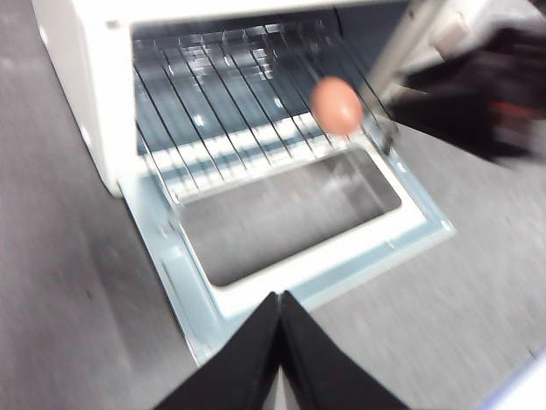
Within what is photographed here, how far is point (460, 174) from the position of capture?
52.9cm

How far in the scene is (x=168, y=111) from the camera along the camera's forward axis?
42.8 centimetres

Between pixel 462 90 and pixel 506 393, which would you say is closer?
pixel 462 90

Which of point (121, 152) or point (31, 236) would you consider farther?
point (31, 236)

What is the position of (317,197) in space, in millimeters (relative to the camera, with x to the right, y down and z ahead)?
(51, -8, 445)

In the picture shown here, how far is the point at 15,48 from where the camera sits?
1.431 ft

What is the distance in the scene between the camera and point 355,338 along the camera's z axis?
373 mm

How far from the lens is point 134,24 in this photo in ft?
0.725

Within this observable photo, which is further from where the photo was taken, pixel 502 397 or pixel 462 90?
pixel 502 397

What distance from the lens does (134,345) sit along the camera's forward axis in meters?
0.320

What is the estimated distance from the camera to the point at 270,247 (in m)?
0.398

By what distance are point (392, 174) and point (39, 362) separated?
40.8 cm

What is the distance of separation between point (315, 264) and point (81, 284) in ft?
0.697

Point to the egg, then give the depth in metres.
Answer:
[335, 105], 0.363 metres

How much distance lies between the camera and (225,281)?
0.367 metres

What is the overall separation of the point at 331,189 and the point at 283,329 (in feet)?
1.203

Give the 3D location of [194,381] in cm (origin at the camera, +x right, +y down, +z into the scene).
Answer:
(-1.5, 3.4, 7.6)

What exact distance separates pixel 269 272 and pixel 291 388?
0.293 m
